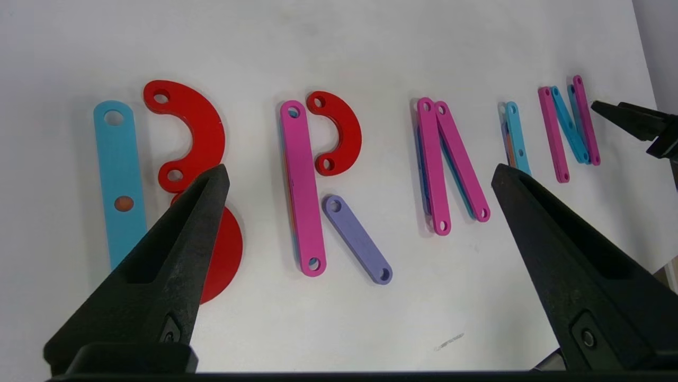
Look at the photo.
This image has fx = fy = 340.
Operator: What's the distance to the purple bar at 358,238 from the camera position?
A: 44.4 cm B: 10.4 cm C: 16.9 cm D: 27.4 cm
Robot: D: 27.4 cm
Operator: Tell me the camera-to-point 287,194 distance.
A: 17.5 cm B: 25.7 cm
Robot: B: 25.7 cm
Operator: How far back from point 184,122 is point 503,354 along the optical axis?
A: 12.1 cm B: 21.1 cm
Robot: A: 12.1 cm
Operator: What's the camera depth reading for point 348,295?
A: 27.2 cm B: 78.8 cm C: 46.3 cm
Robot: A: 27.2 cm
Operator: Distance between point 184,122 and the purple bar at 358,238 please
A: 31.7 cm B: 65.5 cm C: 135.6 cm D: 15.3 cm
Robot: D: 15.3 cm
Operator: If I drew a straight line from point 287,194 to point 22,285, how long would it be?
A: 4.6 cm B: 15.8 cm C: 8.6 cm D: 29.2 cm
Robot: B: 15.8 cm
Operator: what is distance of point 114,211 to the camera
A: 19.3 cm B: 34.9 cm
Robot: A: 19.3 cm
